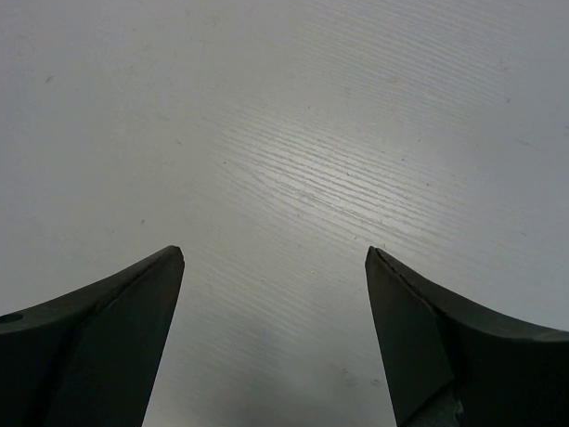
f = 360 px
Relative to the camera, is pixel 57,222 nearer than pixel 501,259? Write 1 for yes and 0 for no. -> 0
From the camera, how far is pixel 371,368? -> About 22.4 centimetres from the camera.
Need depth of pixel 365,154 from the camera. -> 24.6 centimetres, roughly.
